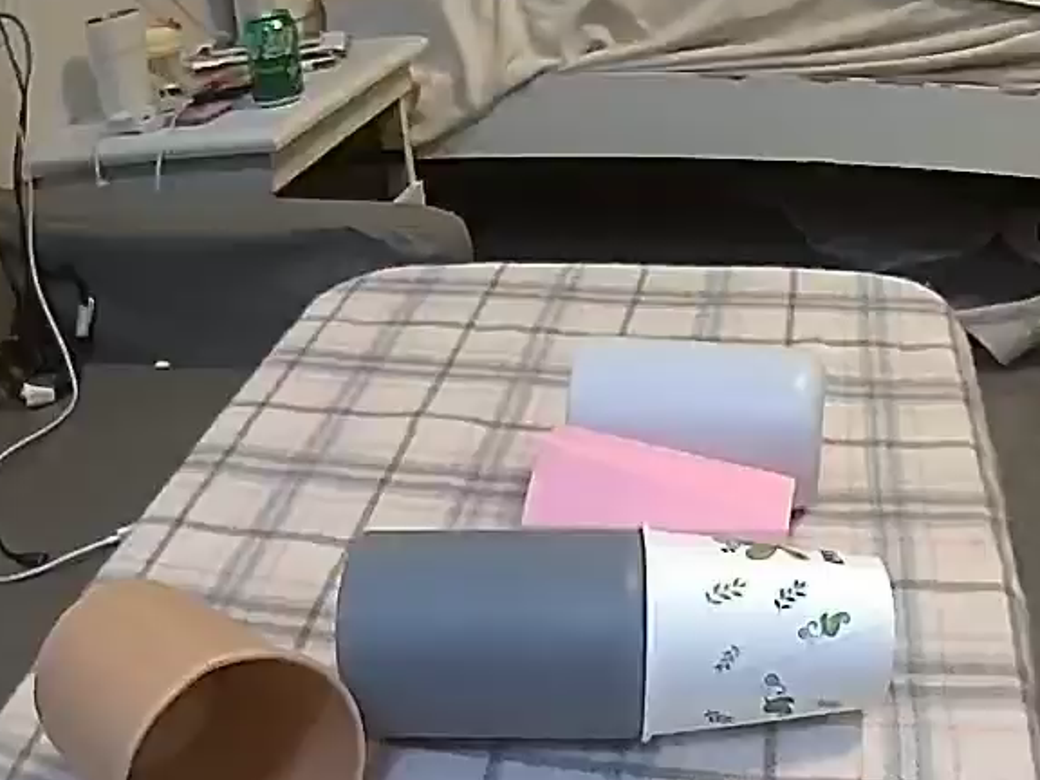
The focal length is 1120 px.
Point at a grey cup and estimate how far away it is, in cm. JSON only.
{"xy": [490, 634], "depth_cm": 34.3}
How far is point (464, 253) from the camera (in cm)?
100.7
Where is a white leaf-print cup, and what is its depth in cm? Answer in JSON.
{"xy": [762, 634], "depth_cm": 34.7}
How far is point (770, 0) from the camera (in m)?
1.51
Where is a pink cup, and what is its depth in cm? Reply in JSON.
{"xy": [658, 475], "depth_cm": 40.8}
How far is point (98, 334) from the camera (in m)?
1.07
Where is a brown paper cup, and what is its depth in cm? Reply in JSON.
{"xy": [201, 730], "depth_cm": 37.9}
